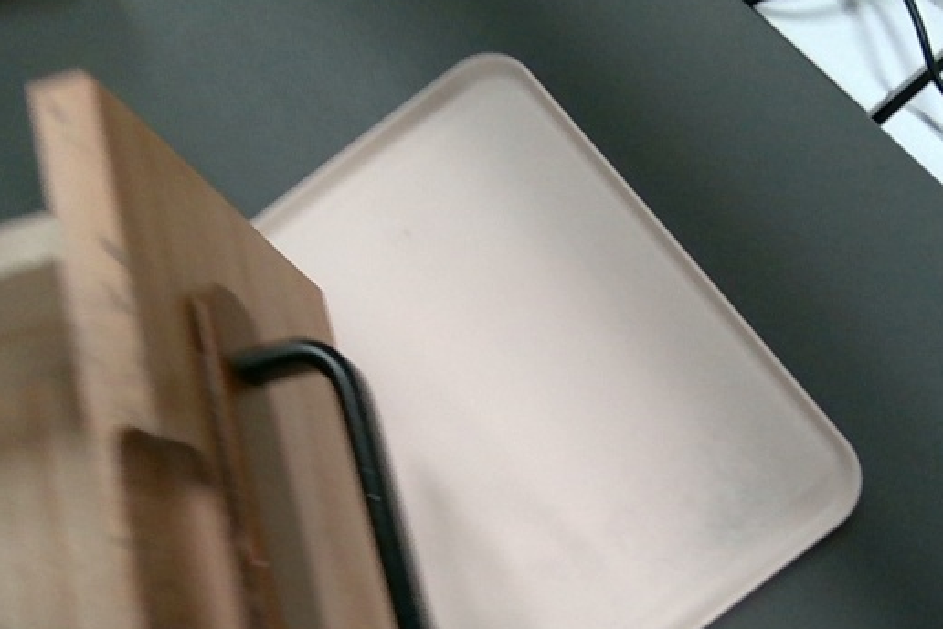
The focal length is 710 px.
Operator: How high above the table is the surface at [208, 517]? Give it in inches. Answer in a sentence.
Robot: It's 10.6 inches up.
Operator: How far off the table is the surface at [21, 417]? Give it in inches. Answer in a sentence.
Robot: It's 7.5 inches up.
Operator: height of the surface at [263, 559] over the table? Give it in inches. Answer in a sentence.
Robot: It's 10.1 inches up.
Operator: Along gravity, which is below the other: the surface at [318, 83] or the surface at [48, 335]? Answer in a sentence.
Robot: It's the surface at [318, 83].
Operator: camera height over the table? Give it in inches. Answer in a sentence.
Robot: The camera is at 17.4 inches.
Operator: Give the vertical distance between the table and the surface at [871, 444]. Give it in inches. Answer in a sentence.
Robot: It's 0.0 inches up.
